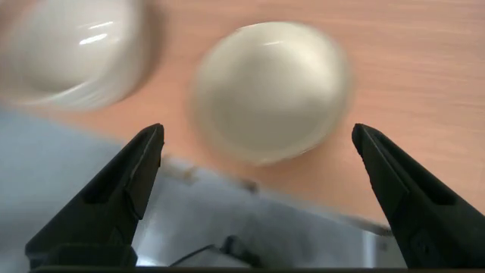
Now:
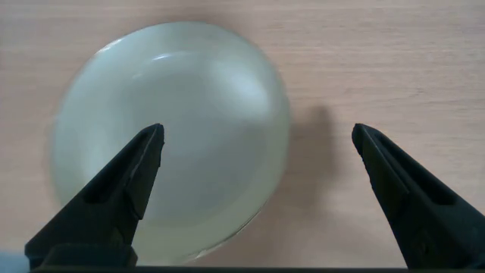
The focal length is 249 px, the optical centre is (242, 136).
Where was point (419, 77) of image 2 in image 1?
[460, 88]
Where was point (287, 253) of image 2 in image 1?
[329, 186]
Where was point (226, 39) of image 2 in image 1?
[312, 40]
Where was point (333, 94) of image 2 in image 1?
[385, 90]
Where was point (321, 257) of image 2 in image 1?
[352, 193]
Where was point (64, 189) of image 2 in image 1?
[185, 120]
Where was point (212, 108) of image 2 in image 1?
[293, 85]
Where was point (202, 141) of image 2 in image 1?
[282, 105]
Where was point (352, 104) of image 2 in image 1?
[399, 99]
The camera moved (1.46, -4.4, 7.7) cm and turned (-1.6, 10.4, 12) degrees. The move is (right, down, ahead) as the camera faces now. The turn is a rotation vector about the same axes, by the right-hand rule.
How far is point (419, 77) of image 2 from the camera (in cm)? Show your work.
Same point in image 1: (460, 88)
Lens distortion: small
Without the rotation = (460, 88) rotated by (1.6, -10.4, -12) degrees = (379, 52)
Shift in x = 379 − 419 = -40 px
Pixels from centre = 379 − 242 = 137 px
Depth = (focal length × move right − pixels from centre × move ahead) ÷ shift = (249 × 1.46 − 137 × 7.7) ÷ (-40) = (363.54 − 1054.9) ÷ (-40) = -691.36 ÷ (-40) = 17.3 cm
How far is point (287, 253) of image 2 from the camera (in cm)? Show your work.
Same point in image 1: (329, 186)
Lens distortion: small
Without the rotation = (329, 186) rotated by (1.6, -10.4, -12) degrees = (288, 163)
Shift in y = 163 − 253 = -90 px
Pixels from centre = 163 − 136 = 27 px
Depth = (focal length × move down − pixels from centre × move ahead) ÷ shift = (249 × (-4.4) − 27 × 7.7) ÷ (-90) = (-1095.6 − 207.9) ÷ (-90) = -1303.5 ÷ (-90) = 14.5 cm
